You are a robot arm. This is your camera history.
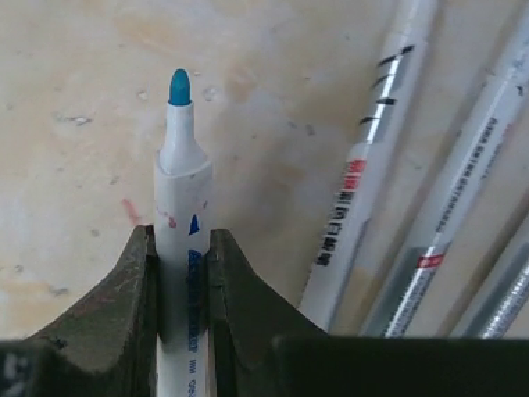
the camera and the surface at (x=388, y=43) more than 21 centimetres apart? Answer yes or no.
no
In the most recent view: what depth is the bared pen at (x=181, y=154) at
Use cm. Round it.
12 centimetres
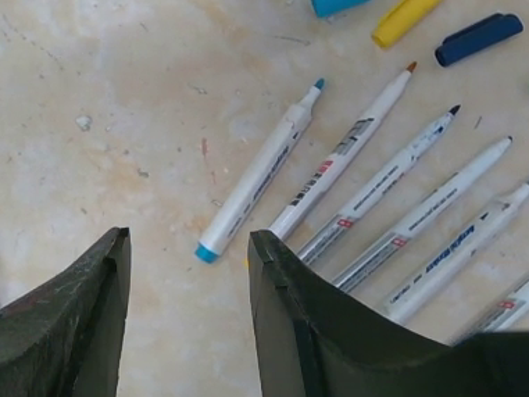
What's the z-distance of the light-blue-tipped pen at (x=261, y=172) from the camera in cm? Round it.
28 centimetres
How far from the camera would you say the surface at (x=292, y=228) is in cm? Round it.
28 centimetres
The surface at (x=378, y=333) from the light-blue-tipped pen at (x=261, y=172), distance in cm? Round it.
20 centimetres
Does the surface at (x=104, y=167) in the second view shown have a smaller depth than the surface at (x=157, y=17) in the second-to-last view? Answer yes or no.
no
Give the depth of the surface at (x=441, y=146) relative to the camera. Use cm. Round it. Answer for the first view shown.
15 centimetres
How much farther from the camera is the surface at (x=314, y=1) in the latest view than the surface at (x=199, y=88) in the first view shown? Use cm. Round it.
14 centimetres
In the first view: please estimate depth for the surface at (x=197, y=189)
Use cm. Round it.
13 centimetres
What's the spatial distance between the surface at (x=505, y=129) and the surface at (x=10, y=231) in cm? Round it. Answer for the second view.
27 centimetres
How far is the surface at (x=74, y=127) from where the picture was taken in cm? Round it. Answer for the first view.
15 centimetres
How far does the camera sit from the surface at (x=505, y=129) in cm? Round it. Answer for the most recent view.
29 centimetres
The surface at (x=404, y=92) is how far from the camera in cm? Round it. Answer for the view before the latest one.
14 centimetres
